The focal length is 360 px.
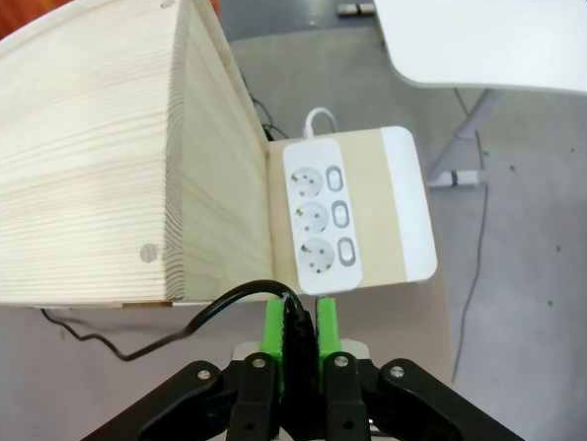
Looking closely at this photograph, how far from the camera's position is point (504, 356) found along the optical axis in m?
1.195

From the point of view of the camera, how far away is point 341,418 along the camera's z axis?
0.256 ft

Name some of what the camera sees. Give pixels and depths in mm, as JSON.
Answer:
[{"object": "white power strip", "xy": [321, 214], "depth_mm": 394}]

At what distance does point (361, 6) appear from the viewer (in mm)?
1665

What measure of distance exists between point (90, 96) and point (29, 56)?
89mm

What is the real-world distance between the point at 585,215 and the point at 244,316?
1.660m

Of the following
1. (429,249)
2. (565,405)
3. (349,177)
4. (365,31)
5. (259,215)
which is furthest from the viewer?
(365,31)

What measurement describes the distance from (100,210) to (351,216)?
0.287m

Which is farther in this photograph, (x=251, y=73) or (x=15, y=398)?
(x=251, y=73)

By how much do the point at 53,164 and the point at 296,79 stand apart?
1598mm

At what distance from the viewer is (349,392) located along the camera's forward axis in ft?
0.288

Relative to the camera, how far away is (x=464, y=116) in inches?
58.18

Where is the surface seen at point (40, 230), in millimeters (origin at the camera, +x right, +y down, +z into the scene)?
(-126, 5, 148)

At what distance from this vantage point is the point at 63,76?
16.7cm

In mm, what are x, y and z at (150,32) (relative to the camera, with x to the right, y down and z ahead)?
(-78, -103, 165)

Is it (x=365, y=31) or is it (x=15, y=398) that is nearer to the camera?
(x=15, y=398)

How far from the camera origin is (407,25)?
1.838 ft

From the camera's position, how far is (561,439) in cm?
106.0
